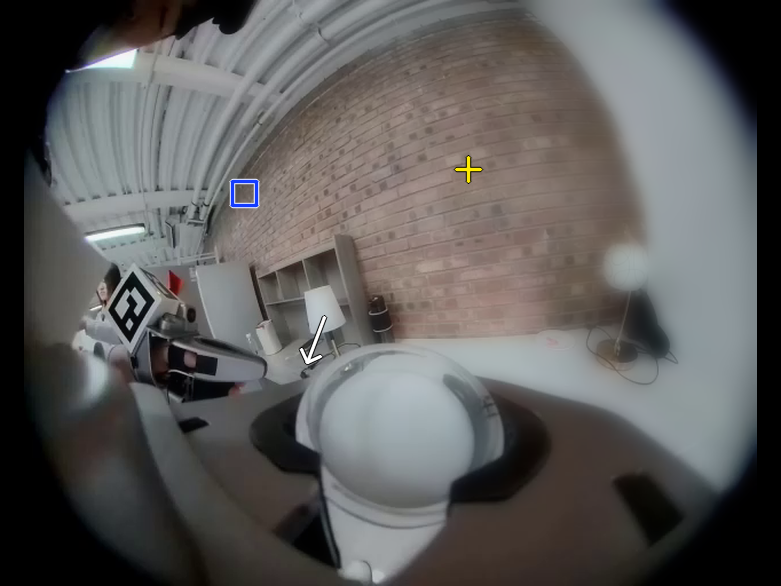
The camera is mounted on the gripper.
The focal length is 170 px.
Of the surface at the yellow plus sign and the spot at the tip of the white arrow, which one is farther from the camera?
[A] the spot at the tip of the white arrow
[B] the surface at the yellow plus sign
A

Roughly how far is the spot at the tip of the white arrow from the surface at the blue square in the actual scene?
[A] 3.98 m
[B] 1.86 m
B

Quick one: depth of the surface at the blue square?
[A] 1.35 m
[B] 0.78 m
A

